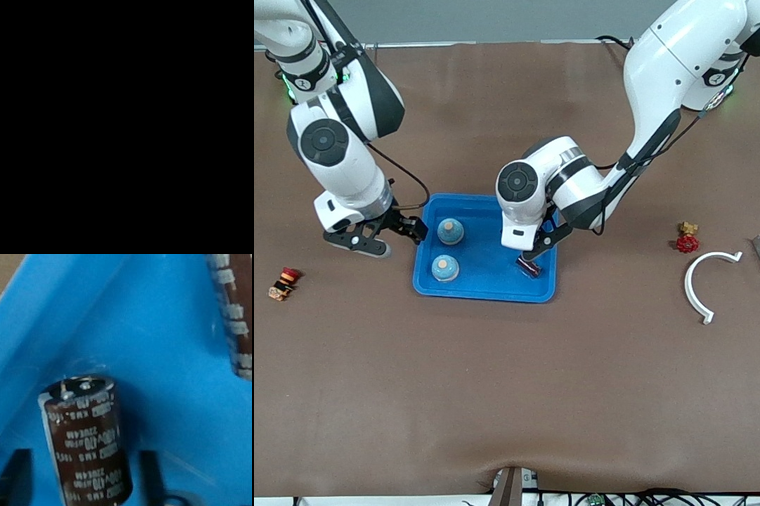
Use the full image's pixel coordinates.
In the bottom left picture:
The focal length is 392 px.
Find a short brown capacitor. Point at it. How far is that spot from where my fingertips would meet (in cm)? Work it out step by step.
Where the fingertips would meet: at (83, 484), depth: about 16.4 cm
Short brown capacitor: at (86, 444), depth: about 13.3 cm
Forward = object depth - fingertip depth = 13.3 - 16.4 = -3.1 cm
Right of the fingertips: about 0.3 cm
Down from the fingertips: about -2.5 cm
Straight-line distance = sqrt(forward^2 + right^2 + down^2) = sqrt((-3.1)^2 + 0.3^2 + (-2.5)^2) = 4.0 cm
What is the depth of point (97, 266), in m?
0.13
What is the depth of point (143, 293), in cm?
14.6
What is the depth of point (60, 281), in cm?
12.1
